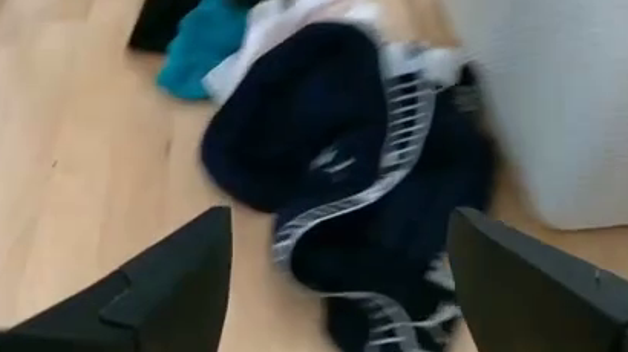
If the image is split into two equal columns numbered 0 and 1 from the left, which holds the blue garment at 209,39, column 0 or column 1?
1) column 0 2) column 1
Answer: 1) column 0
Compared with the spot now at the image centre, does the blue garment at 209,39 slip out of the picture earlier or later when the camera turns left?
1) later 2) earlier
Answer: 1) later
